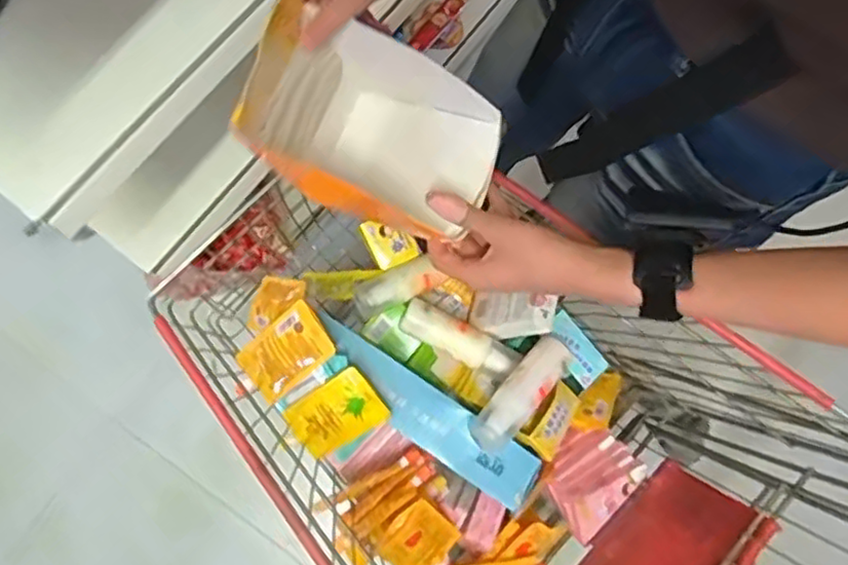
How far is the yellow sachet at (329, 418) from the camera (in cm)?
75.1
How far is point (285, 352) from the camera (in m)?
0.757
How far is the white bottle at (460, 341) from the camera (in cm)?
82.5
